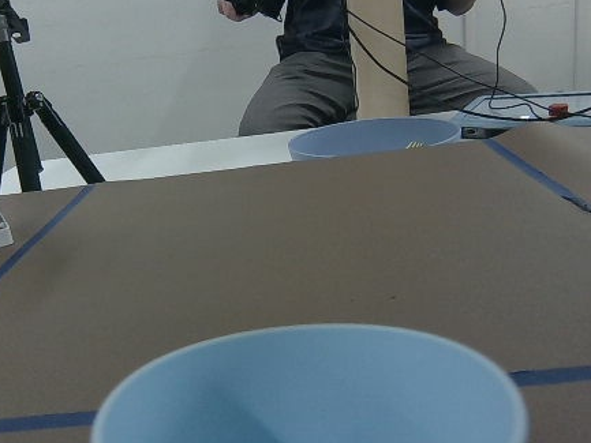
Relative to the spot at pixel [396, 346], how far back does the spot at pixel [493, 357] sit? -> about 9.1 cm
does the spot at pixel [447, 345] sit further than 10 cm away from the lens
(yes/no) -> yes
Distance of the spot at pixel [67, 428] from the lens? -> about 26.0 cm
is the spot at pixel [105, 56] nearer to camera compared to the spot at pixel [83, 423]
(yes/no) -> no
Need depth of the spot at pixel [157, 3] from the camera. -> about 234.4 cm
